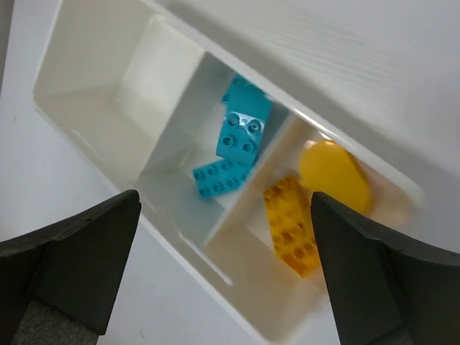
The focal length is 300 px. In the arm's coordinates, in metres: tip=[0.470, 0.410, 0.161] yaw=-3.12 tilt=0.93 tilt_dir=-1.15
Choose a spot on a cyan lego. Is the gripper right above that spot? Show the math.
Cyan lego: at (219, 177)
Spot straight below the gripper: (296, 176)
Gap right in the picture ≈ -0.067 m
Gap up in the picture ≈ -0.003 m
Picture right, in the arm's axes = (cos(yaw), sin(yaw)) = (cos(-3.12), sin(-3.12)) = (-1.000, -0.022)
Picture up, in the arm's axes = (-sin(yaw), cos(yaw)) = (0.022, -1.000)
Move = gap right · picture right + gap up · picture up = -0.067 · (-1.000, -0.022) + (-0.003) · (0.022, -1.000) = (0.067, 0.004) m
Goal = tip + move = (0.470, 0.410) + (0.067, 0.004) = (0.537, 0.414) m
Distance to move = √(0.067² + 0.004²) = 0.067 m
Lined up (within 0.02 m)? 0.067 ≥ 0.02, so no
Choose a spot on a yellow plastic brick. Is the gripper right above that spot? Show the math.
Yellow plastic brick: at (287, 204)
Spot straight below the gripper: (296, 176)
Gap right in the picture ≈ -0.002 m
Gap up in the picture ≈ -0.021 m
Picture right, in the arm's axes = (cos(yaw), sin(yaw)) = (cos(-3.12), sin(-3.12)) = (-1.000, -0.022)
Picture up, in the arm's axes = (-sin(yaw), cos(yaw)) = (0.022, -1.000)
Move = gap right · picture right + gap up · picture up = -0.002 · (-1.000, -0.022) + (-0.021) · (0.022, -1.000) = (0.002, 0.021) m
Goal = tip + move = (0.470, 0.410) + (0.002, 0.021) = (0.472, 0.431) m
Distance to move = √(0.002² + 0.021²) = 0.021 m
Lined up (within 0.02 m)? 0.021 ≥ 0.02, so no
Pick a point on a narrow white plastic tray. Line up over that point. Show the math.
Narrow white plastic tray: at (131, 89)
Spot straight below the gripper: (296, 176)
Gap right in the picture ≈ -0.194 m
Gap up in the picture ≈ 0.091 m
Picture right, in the arm's axes = (cos(yaw), sin(yaw)) = (cos(-3.12), sin(-3.12)) = (-1.000, -0.022)
Picture up, in the arm's axes = (-sin(yaw), cos(yaw)) = (0.022, -1.000)
Move = gap right · picture right + gap up · picture up = -0.194 · (-1.000, -0.022) + 0.091 · (0.022, -1.000) = (0.196, -0.087) m
Goal = tip + move = (0.470, 0.410) + (0.196, -0.087) = (0.666, 0.323) m
Distance to move = √(0.196² + (-0.087)²) = 0.214 m
Lined up before moving (within 0.02 m)? 0.214 ≥ 0.02, so no
